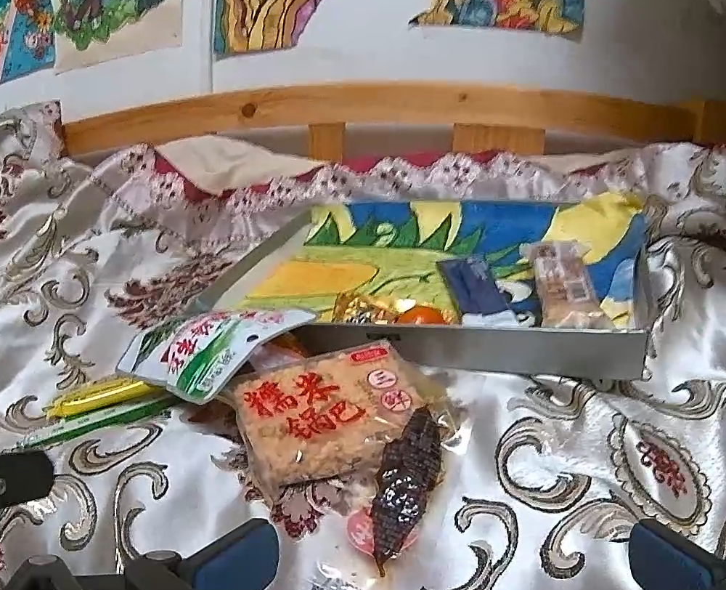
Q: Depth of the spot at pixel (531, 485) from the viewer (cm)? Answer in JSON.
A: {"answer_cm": 23.8}
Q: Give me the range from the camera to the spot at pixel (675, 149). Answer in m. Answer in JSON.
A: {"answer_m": 0.485}
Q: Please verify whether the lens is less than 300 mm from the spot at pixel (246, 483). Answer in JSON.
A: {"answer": true}
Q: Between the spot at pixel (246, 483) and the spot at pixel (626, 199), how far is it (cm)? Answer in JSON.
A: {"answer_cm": 42.1}
